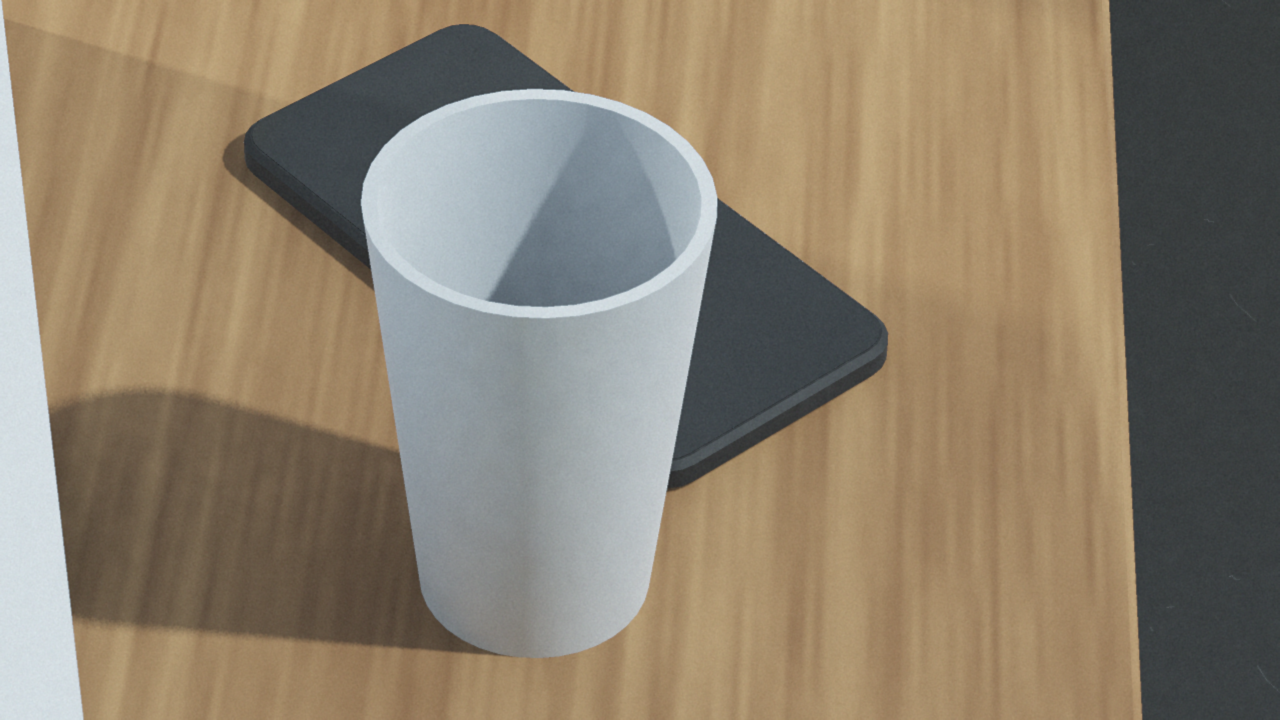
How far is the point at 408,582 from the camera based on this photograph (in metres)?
0.883

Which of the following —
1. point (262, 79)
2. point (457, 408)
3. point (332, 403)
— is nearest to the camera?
point (457, 408)

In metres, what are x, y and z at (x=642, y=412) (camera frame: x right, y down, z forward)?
(0.000, 0.010, 0.823)

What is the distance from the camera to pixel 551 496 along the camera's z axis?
83.0 centimetres

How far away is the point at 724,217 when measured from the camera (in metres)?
0.961

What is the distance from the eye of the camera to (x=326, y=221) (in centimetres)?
96.1

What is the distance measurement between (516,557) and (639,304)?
0.073 metres

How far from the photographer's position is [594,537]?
0.844m

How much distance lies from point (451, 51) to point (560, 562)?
0.197 metres

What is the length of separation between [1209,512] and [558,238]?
43.30 inches

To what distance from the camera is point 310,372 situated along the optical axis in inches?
36.64

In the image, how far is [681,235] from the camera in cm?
83.5

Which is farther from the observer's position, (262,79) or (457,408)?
(262,79)

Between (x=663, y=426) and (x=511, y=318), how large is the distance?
0.056 metres

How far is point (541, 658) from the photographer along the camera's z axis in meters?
0.868

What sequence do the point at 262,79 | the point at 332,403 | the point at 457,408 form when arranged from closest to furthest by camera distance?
1. the point at 457,408
2. the point at 332,403
3. the point at 262,79

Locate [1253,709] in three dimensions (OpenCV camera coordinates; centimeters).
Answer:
(26.6, 15.1, 183.0)

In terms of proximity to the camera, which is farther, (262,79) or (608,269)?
(262,79)

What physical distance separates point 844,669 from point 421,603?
89 millimetres

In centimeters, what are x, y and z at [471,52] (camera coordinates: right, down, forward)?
(-4.0, -7.3, 100.4)

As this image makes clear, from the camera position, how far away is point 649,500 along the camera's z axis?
0.850 meters

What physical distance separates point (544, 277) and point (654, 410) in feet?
0.171
